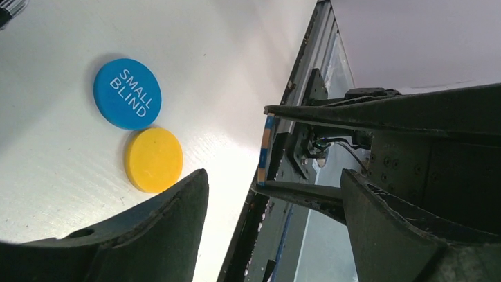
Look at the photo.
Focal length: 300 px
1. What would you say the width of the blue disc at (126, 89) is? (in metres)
~0.048 m
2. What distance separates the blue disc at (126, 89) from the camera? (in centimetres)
~20.4 cm
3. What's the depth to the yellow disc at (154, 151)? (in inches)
~8.8 in
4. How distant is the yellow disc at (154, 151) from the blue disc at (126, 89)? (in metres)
~0.049 m
